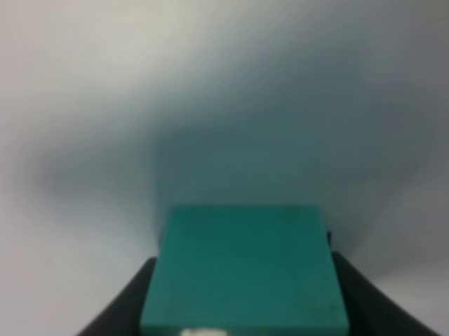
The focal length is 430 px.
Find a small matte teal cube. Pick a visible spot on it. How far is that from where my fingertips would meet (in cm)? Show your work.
Where the fingertips would meet: at (234, 274), depth ≈ 12.0 cm
Small matte teal cube: at (242, 269), depth ≈ 9.8 cm
Ahead = object depth - fingertip depth = 9.8 - 12.0 = -2.2 cm
Right of the fingertips ≈ 0.1 cm
Down from the fingertips ≈ -0.7 cm
Distance = √(ahead² + right² + down²) = √((-2.2)² + 0.1² + (-0.7)²) = 2.3 cm
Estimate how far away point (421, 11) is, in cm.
9.2
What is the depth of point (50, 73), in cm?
10.2
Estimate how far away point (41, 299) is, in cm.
13.6
